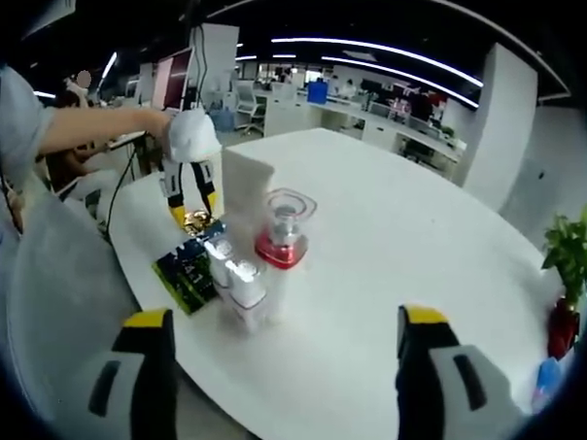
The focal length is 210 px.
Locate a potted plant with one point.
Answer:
[569,268]

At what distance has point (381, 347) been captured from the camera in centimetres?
21.1

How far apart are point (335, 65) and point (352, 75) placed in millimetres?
502

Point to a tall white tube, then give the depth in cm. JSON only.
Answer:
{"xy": [248, 290], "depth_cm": 15.4}

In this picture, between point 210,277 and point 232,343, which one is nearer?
point 232,343

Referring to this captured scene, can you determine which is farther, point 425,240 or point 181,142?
point 425,240

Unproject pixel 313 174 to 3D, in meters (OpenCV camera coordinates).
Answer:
(0.058, -0.131, 0.576)

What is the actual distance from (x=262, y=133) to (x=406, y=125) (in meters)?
2.485

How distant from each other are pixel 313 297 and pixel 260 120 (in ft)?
11.627

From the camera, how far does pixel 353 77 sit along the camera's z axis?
13.382 ft

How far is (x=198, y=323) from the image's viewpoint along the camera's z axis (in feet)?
0.683

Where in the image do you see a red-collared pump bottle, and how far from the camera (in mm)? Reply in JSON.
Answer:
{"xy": [284, 242], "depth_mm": 154}

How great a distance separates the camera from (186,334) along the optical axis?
0.193 m

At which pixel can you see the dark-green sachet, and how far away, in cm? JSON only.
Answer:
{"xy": [186, 268], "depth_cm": 26.7}

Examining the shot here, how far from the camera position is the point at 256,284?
15.6 centimetres

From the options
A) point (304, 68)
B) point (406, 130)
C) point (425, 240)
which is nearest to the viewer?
point (425, 240)

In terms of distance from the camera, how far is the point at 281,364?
187mm

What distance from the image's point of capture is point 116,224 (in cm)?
30.7

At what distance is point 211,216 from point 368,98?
515.2 centimetres

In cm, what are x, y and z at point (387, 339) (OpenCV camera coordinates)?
(12.8, 16.0, 22.0)

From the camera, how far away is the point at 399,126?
2329 mm
